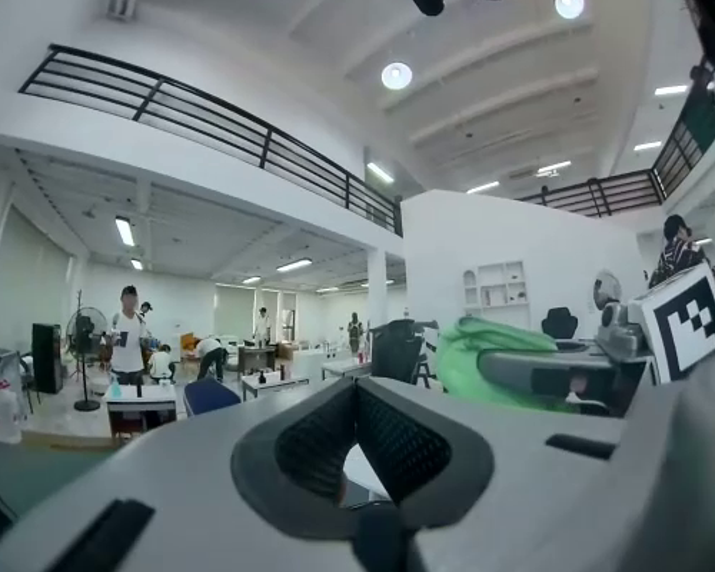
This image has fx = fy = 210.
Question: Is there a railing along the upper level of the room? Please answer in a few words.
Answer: Yes, a dark railing.

Question: Depth reading at the spot at pixel <225, 265>? No need to be exact. Reply in plain English.
Answer: I'd estimate 15 ft.

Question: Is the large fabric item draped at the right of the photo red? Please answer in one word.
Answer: No

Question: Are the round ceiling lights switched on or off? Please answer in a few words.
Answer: They are switched on.

Question: distance between the green cloth at <462, 365> and the spot at pixel <225, 265>? No need to be exact. Reply in plain English.
Answer: It's about 18 ft.

